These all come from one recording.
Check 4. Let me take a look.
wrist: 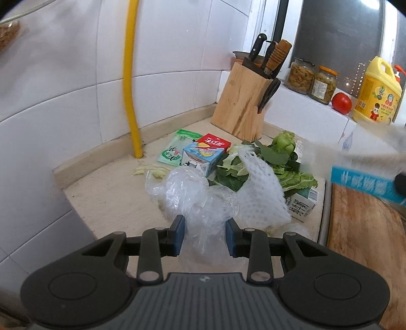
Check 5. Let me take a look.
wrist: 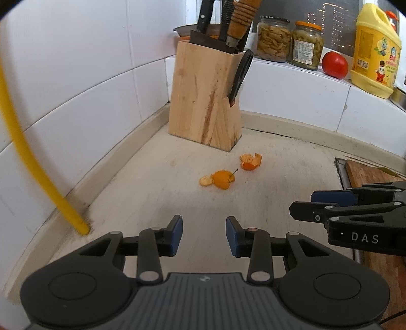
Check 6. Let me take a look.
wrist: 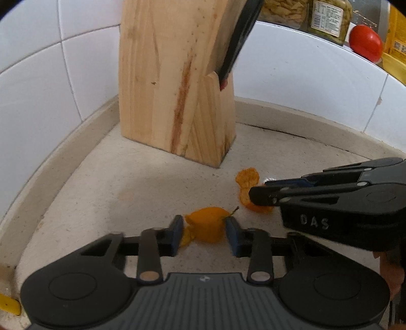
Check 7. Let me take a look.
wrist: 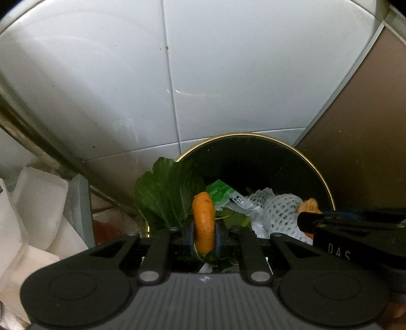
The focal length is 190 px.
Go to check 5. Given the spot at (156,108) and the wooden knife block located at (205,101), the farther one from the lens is the spot at (156,108).
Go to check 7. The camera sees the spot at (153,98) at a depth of 18.2 cm.
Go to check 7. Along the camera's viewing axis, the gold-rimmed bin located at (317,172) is 21.0 cm out.
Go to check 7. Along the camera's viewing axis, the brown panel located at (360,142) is 18.4 cm out.
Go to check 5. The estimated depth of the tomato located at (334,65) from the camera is 29.8 cm.
